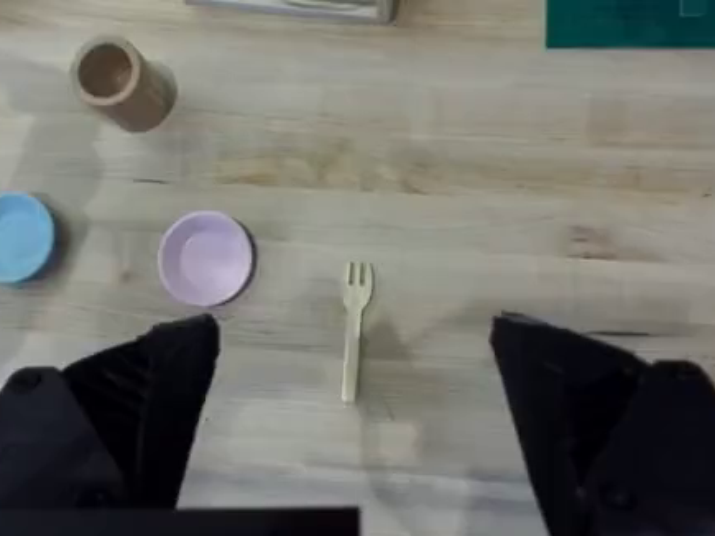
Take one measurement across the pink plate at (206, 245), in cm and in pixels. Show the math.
True size ~ 7.9 cm
Edge pixels: (158, 258), (252, 258)
Size in pixels = 252 - 158 = 94 px
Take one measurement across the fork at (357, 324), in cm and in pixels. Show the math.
True size ~ 9.8 cm
Edge pixels: (357, 263), (357, 383)
Size in pixels = 383 - 263 = 120 px
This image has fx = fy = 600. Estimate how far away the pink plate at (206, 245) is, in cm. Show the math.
Distance = focal length * true size / size in pixels = 600 * 7.9 / 94 = 50.4 cm
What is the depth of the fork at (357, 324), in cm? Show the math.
Distance = focal length * true size / size in pixels = 600 * 9.8 / 120 = 49.0 cm
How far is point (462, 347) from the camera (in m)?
0.480
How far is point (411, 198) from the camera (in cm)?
49.6
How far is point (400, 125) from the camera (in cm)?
50.3
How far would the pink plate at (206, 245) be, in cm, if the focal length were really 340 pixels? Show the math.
Distance = focal length * true size / size in pixels = 340 * 7.9 / 94 = 28.6 cm
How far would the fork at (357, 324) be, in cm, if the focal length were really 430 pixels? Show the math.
Distance = focal length * true size / size in pixels = 430 * 9.8 / 120 = 35.1 cm
